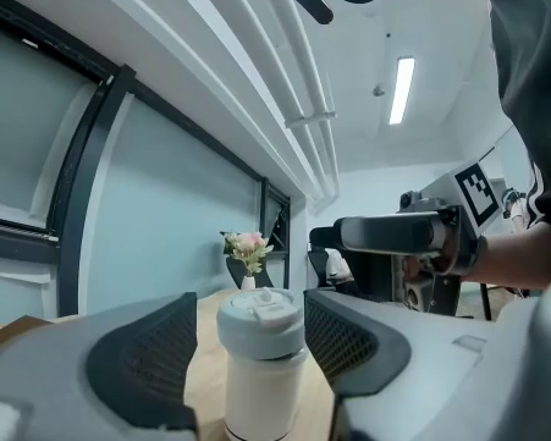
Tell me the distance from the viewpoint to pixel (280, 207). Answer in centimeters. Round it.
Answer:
About 298 cm.
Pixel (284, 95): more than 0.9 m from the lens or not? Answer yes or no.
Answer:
Yes.
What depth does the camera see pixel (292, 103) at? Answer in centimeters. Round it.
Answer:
About 124 cm.
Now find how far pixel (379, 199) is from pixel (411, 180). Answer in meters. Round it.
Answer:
About 0.75 m.
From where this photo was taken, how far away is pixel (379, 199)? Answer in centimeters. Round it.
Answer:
About 336 cm.
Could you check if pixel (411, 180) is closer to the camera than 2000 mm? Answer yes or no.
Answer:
No.
